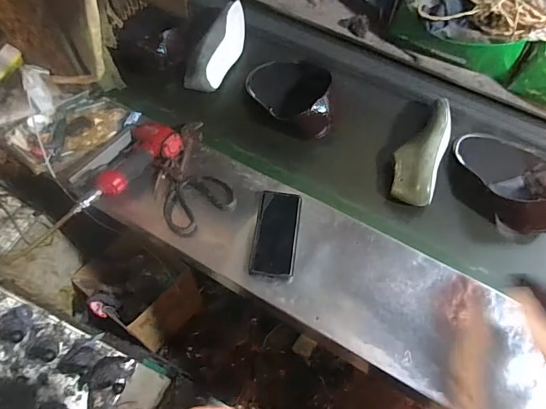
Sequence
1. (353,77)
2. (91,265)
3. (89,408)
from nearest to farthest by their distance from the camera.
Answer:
(89,408) < (353,77) < (91,265)

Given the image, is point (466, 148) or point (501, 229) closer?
point (501, 229)

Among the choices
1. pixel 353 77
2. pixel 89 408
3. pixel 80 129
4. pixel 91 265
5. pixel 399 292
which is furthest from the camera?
pixel 91 265

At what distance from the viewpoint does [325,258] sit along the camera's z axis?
723 mm

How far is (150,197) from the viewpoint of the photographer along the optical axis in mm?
779

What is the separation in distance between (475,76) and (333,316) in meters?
0.695

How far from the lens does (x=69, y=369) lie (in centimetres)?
76.0

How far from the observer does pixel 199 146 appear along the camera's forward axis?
85.2 centimetres

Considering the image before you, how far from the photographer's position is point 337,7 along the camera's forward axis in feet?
3.616

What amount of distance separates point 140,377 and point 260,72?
865 millimetres

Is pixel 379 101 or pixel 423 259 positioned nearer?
pixel 423 259

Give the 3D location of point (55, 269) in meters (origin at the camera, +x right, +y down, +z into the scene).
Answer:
(-0.650, 0.198, 1.187)

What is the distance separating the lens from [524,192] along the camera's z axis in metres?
0.842

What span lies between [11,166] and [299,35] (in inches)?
31.69

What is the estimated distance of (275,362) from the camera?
1430 millimetres

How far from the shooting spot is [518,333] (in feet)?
2.137

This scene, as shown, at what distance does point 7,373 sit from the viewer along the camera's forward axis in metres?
0.716

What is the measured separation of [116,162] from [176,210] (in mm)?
159

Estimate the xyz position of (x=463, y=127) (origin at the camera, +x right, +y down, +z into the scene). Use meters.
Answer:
(0.460, -0.182, 0.985)

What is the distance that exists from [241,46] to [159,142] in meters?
0.409

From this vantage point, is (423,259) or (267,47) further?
(267,47)

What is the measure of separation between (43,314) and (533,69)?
44.93 inches

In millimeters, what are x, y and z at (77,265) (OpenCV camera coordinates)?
(-630, 202, 1279)
